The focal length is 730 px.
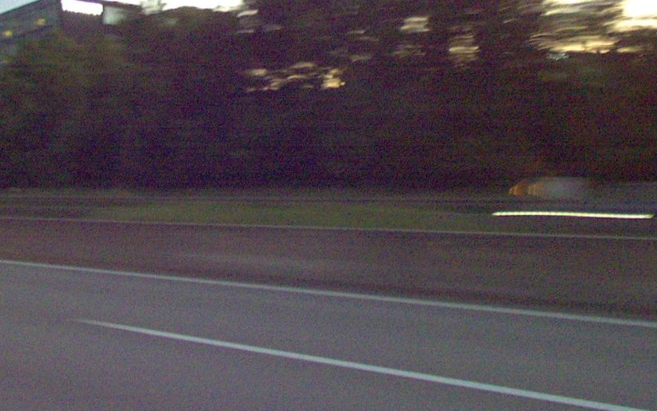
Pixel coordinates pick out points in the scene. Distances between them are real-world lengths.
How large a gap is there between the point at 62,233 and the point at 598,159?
2859 cm

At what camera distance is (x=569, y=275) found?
952 cm

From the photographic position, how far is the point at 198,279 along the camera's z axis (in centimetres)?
1162

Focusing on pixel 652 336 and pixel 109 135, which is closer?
pixel 652 336

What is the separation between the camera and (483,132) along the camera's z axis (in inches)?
1534

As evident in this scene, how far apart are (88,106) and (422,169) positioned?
87.0ft

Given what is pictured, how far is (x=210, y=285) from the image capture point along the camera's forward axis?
10876mm

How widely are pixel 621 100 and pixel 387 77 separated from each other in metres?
11.4

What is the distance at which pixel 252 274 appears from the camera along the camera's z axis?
11585 mm

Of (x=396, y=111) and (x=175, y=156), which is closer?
(x=396, y=111)

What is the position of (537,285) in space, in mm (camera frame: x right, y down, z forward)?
(2472, 940, 9620)

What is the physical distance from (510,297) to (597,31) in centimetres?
2866

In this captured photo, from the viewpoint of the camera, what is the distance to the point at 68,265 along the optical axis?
44.1 feet

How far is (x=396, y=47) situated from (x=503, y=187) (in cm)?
978

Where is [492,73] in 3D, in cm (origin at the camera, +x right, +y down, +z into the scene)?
(774, -629, 3779)

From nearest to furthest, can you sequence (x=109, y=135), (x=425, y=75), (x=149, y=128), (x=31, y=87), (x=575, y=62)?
(x=575, y=62) → (x=425, y=75) → (x=149, y=128) → (x=109, y=135) → (x=31, y=87)

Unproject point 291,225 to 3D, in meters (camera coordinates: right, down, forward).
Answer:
(-0.65, 0.33, 12.48)

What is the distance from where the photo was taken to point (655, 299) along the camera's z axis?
902 cm

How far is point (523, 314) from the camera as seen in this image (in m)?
8.81

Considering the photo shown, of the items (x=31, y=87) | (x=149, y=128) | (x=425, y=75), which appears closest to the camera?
(x=425, y=75)

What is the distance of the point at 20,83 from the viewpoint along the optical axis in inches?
2477

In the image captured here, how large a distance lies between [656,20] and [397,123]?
1196cm

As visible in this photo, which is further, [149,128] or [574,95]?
[149,128]
